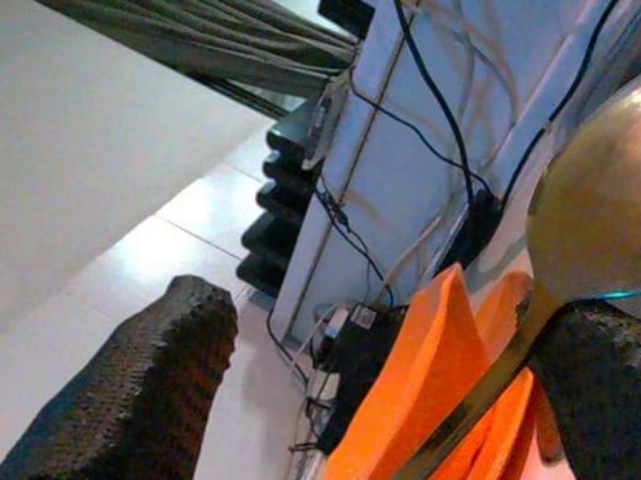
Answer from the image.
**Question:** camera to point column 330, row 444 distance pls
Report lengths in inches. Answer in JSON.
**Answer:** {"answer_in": 22.1}

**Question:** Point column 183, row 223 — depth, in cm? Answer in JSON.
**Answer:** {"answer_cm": 110.5}

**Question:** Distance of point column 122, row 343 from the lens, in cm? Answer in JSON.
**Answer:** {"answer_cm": 7.5}

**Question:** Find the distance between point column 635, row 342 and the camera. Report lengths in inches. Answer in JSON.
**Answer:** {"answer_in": 2.8}

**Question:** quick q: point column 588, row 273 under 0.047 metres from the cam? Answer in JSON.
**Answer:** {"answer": false}

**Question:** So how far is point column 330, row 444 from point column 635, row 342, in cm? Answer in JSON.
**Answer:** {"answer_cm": 53.3}

